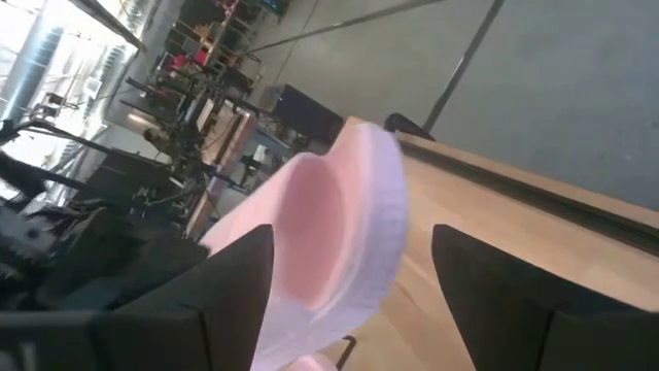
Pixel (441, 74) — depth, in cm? 207.7
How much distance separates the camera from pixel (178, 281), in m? 0.066
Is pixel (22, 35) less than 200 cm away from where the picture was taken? Nope.
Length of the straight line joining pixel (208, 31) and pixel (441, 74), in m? 3.742
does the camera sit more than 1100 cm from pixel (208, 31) Nope.
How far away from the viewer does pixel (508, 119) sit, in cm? 153.8
